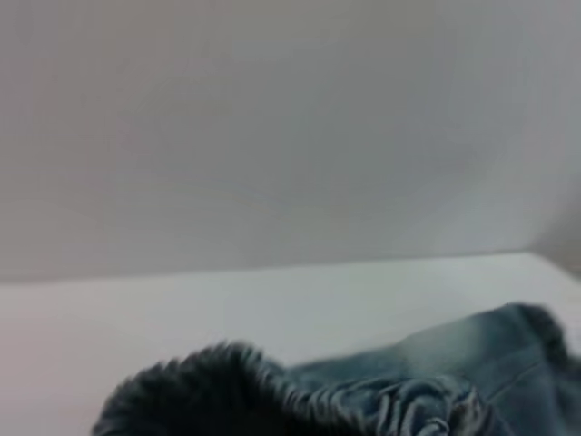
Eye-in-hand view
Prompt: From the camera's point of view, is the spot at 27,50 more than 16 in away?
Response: Nope

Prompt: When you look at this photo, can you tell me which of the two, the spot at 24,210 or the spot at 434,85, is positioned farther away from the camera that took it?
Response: The spot at 434,85

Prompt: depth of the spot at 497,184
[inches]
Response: 25 in

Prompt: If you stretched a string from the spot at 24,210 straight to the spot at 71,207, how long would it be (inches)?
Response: 1 in

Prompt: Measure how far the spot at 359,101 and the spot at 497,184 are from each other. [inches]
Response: 12 in

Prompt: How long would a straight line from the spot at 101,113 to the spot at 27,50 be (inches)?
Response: 2 in

